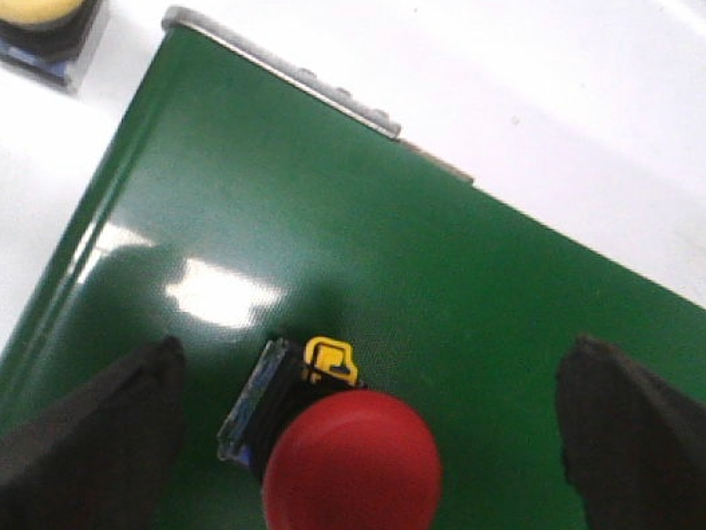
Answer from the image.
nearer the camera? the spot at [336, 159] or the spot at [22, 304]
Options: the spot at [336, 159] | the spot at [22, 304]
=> the spot at [336, 159]
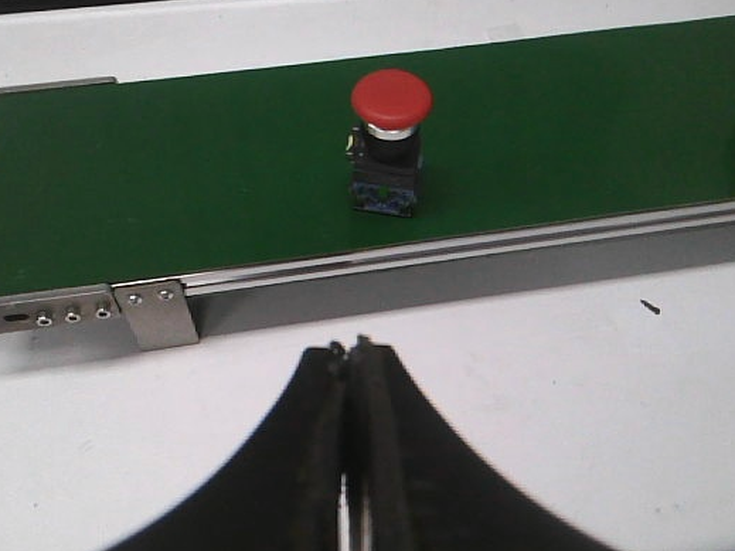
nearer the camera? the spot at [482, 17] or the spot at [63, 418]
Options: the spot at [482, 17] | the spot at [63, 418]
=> the spot at [63, 418]
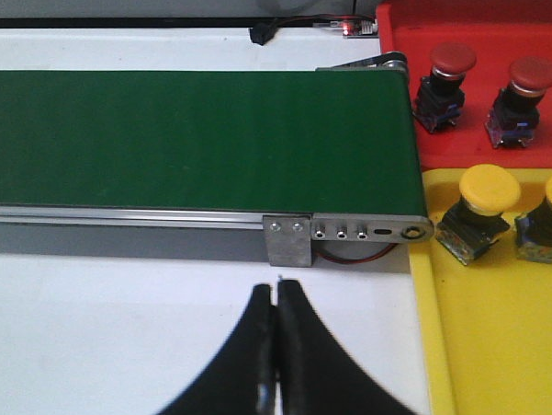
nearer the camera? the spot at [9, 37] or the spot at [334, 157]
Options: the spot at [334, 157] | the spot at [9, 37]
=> the spot at [334, 157]
